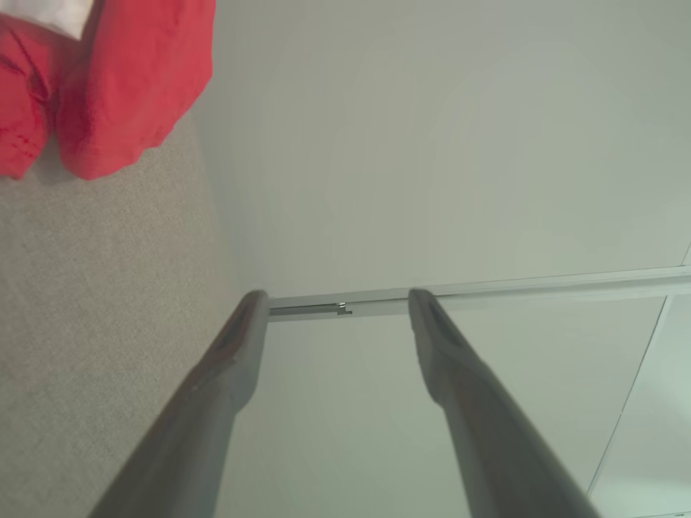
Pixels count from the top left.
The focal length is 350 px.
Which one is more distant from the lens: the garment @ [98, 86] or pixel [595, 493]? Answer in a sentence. Pixel [595, 493] is more distant.
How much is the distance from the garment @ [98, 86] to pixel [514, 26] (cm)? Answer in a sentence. The distance is about 62.0 centimeters.
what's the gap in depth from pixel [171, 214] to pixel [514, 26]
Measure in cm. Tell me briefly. 27.8 centimeters farther.
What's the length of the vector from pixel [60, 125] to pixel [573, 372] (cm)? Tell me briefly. Straight line: 106.2 centimeters.
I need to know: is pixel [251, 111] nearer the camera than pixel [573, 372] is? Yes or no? Yes
